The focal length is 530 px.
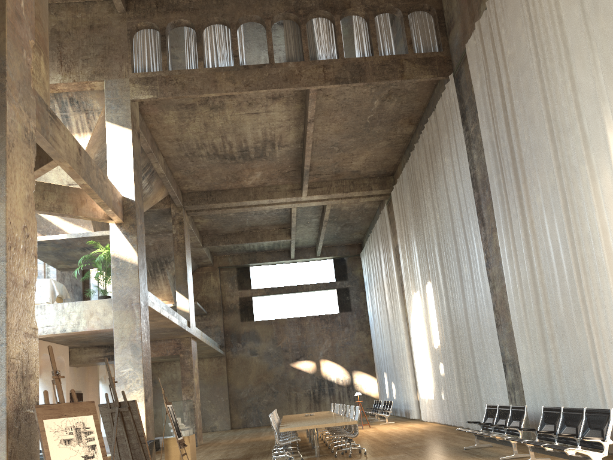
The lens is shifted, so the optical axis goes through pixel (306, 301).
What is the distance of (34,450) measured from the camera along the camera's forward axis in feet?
16.9

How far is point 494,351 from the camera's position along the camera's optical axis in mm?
11792

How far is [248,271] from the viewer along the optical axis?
2921 cm

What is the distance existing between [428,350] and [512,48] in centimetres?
976

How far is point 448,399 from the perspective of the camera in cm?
1559

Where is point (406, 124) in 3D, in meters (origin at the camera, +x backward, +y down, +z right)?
(-16.47, -5.53, 3.14)

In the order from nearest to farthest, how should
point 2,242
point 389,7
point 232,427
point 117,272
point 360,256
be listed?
point 2,242, point 117,272, point 389,7, point 232,427, point 360,256

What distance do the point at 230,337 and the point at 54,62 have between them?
1765 centimetres

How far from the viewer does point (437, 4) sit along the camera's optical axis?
1346 cm

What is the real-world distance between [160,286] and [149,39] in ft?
45.1

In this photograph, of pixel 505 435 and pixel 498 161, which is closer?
pixel 505 435

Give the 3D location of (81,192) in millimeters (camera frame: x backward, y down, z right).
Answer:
(-11585, -2390, -4963)

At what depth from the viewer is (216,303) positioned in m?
28.5

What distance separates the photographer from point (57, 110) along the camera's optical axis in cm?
1326

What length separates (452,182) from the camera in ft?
43.8

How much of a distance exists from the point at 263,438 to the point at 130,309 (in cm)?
886

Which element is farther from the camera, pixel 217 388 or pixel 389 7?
pixel 217 388

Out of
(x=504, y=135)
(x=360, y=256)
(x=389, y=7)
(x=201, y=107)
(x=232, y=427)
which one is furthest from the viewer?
(x=360, y=256)

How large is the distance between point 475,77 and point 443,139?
2.51m

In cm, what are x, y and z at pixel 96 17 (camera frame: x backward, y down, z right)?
(-1306, -704, -521)

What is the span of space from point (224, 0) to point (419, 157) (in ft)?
23.0

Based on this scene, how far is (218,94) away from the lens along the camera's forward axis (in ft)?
42.2

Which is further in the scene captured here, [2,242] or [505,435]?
[505,435]
